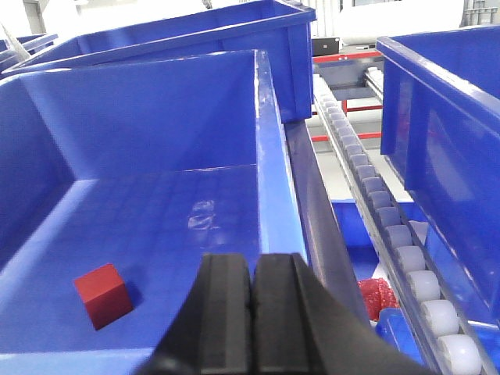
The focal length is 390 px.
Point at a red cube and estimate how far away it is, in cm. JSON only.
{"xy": [103, 294], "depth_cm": 33.4}
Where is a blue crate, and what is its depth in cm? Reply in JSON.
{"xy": [269, 156], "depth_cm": 23.6}
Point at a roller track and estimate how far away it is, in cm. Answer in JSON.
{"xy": [390, 226], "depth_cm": 43.0}
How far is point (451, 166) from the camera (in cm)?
35.4
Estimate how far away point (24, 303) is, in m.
0.382
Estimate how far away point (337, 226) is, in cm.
40.4
